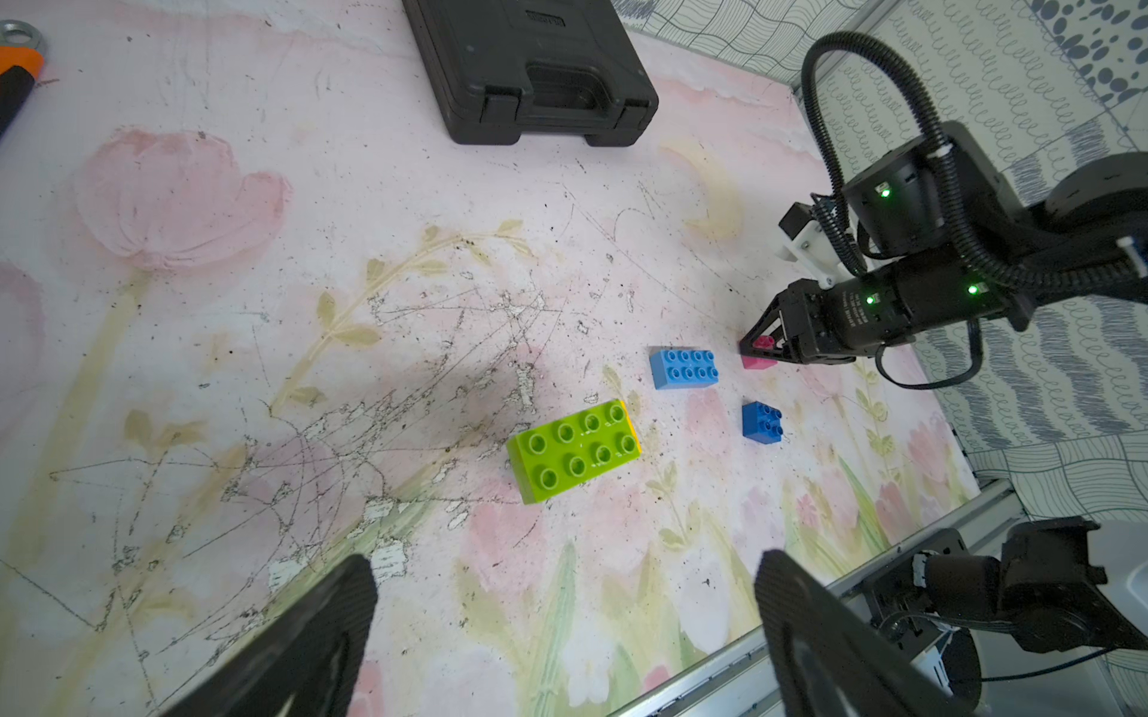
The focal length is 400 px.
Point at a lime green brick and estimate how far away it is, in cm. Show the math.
Pixel: (559, 454)
Edges: (514, 473), (633, 431)
Size in pixels = √((633 − 514)² + (473 − 431)²) = 126 px
Physical size ≈ 6.7 cm
Depth = focal length × physical size ÷ size in pixels = 400 × 6.7 ÷ 126 = 21.3 cm
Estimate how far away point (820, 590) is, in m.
0.078
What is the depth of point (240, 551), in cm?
22.5
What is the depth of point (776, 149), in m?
0.657
